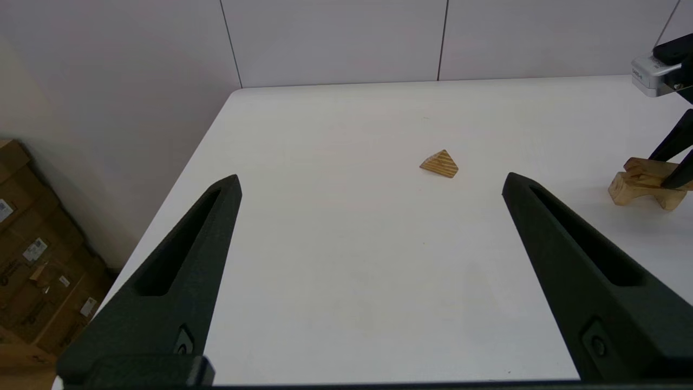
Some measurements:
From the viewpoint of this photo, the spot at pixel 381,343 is 29.7 centimeters away.
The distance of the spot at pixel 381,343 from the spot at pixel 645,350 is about 25.4 centimeters.
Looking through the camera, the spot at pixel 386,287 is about 34.0 centimeters away.
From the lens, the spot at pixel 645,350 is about 6.3 centimeters away.
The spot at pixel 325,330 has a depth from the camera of 30.8 centimeters.
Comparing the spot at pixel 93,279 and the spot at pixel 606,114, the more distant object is the spot at pixel 93,279.
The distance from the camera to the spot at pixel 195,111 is 76.3 centimeters.
